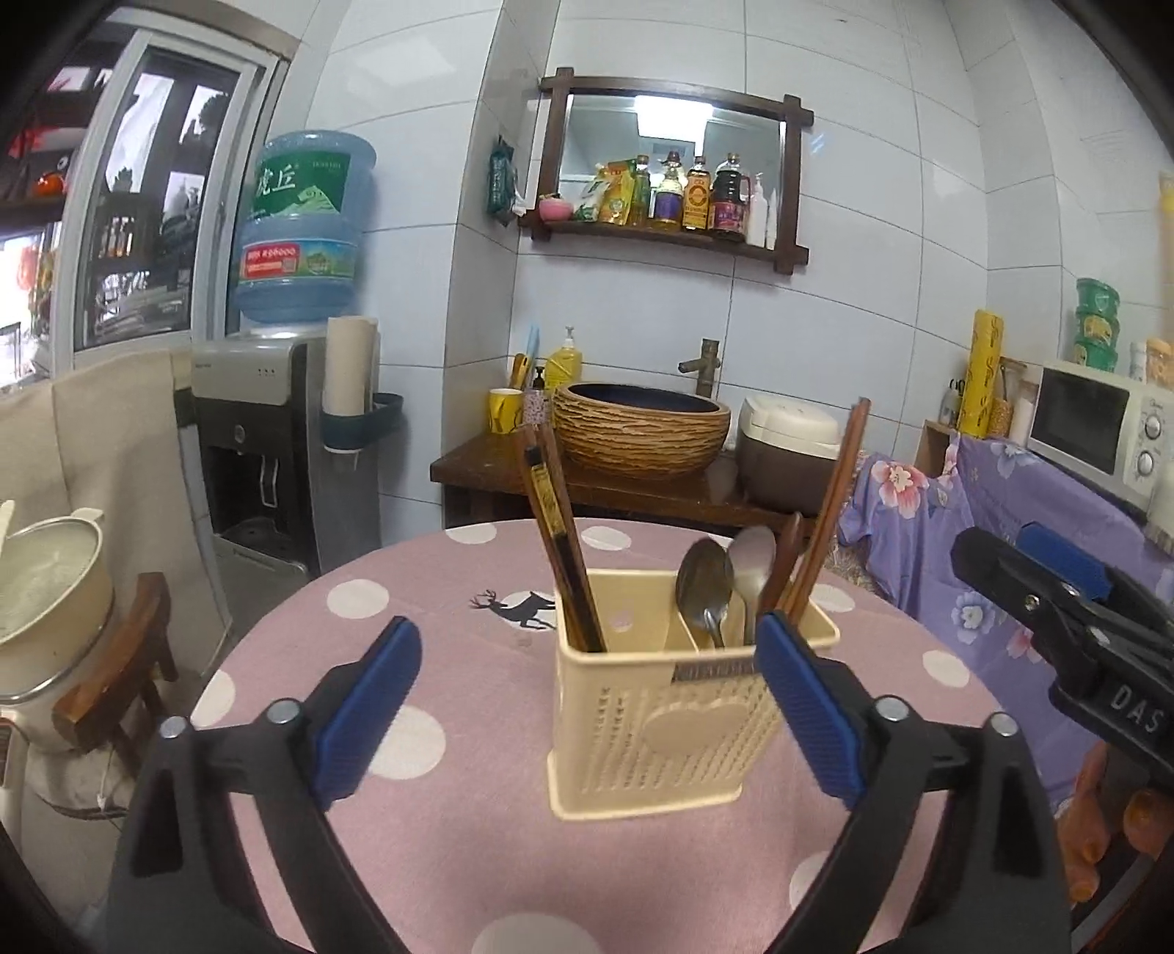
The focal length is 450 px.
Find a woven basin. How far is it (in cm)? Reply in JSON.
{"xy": [617, 428], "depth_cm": 81.2}
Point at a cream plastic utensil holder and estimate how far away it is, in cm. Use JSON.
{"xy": [662, 723], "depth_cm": 19.6}
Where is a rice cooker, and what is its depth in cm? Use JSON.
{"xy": [789, 442], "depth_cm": 71.8}
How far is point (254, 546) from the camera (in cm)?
73.3
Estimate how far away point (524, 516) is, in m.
0.914
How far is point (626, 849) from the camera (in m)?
0.212
